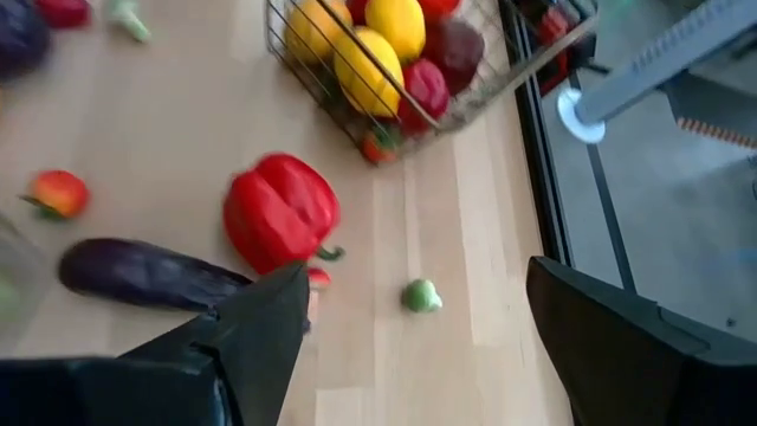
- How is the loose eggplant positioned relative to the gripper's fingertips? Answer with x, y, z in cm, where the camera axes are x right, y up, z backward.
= (-15.3, -2.1, -13.2)
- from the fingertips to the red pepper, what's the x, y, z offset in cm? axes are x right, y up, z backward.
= (-7.3, 1.8, -14.5)
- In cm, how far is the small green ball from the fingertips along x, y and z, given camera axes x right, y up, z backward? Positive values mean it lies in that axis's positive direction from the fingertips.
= (2.5, -5.0, -21.2)
